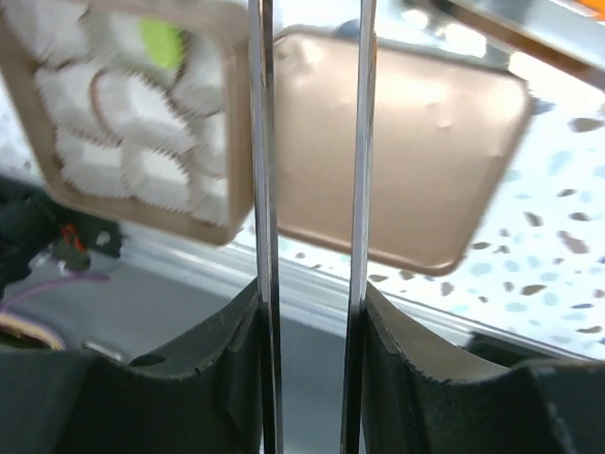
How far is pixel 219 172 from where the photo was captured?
34.4 cm

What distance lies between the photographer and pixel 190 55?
0.941 feet

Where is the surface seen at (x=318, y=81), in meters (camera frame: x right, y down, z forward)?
(0.011, -0.105, 0.296)

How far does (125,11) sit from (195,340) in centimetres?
24.2

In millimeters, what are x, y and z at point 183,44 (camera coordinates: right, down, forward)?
(-82, -125, 283)

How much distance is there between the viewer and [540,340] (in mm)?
392

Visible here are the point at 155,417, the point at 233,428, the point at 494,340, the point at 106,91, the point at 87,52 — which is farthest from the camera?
the point at 494,340

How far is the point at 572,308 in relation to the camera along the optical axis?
35.6 cm

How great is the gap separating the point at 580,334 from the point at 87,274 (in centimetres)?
58.3

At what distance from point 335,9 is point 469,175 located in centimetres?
15.2

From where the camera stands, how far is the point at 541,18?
0.23 meters

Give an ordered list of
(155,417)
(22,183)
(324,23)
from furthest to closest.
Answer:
(22,183), (324,23), (155,417)

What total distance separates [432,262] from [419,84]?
16.4 centimetres

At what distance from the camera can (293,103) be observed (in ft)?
1.03

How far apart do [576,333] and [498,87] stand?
10.19 inches

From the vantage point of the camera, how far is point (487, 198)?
313 millimetres

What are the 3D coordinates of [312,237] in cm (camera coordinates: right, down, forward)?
(1.0, 1.0, 39.2)

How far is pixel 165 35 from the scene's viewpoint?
0.929 feet

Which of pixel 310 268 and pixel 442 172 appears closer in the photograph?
pixel 442 172

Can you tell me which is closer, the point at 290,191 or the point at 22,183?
the point at 290,191

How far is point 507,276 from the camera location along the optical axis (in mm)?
356

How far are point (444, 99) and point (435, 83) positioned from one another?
0.01 meters

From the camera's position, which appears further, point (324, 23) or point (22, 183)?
point (22, 183)
